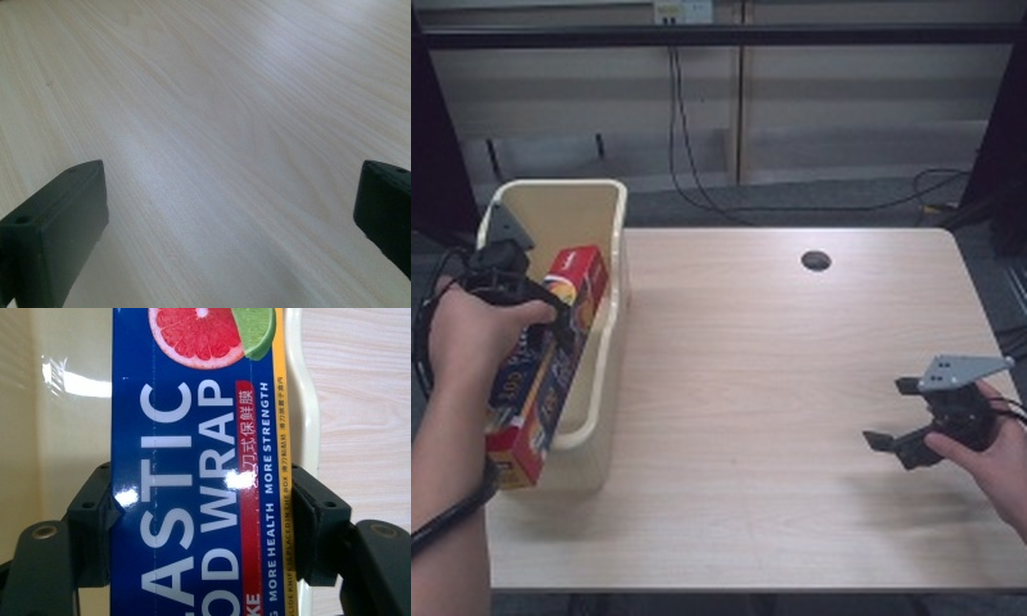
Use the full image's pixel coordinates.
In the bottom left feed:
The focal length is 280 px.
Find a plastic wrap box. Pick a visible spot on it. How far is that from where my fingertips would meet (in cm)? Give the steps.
Where the fingertips would meet: at (193, 480), depth ~ 11.4 cm
Plastic wrap box: at (199, 437), depth ~ 8.3 cm
Forward = object depth - fingertip depth = 8.3 - 11.4 = -3.1 cm
Right of the fingertips ~ -0.1 cm
Down from the fingertips ~ -1.5 cm
Straight-line distance = sqrt(forward**2 + right**2 + down**2) = sqrt((-3.1)**2 + (-0.1)**2 + (-1.5)**2) = 3.4 cm
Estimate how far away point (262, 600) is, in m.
0.08
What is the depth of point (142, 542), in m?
0.08
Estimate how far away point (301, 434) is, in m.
0.12
